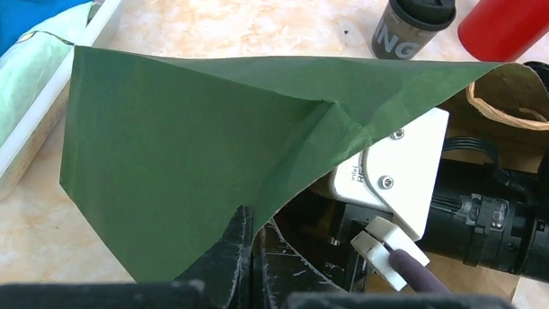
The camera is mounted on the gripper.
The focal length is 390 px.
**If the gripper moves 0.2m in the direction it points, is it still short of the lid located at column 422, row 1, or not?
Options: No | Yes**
Yes

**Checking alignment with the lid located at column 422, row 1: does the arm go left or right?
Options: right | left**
right

